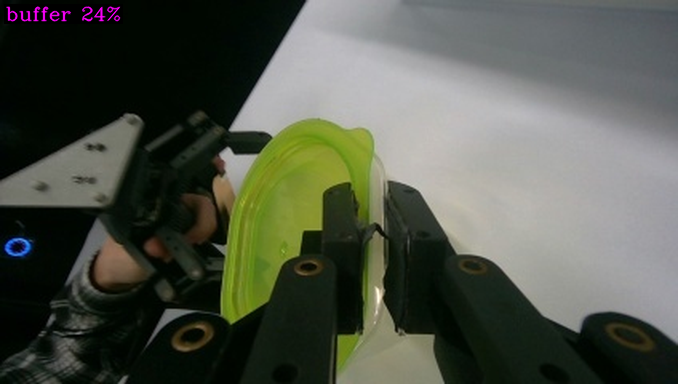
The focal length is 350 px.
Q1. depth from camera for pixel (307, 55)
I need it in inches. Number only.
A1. 14.9

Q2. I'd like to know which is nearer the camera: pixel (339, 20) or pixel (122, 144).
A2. pixel (122, 144)

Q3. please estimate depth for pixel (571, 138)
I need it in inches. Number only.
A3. 5.8

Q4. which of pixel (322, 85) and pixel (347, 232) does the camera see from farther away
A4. pixel (322, 85)

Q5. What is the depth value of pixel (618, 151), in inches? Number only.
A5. 5.3

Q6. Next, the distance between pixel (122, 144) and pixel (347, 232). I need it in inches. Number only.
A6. 8.2

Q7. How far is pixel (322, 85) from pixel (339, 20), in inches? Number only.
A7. 3.1

